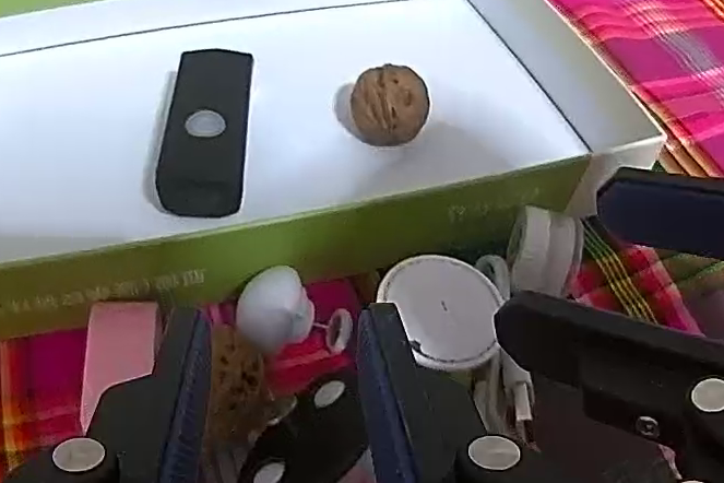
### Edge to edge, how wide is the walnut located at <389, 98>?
roughly 2.8 cm

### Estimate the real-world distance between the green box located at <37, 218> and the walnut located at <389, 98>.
roughly 12.8 cm

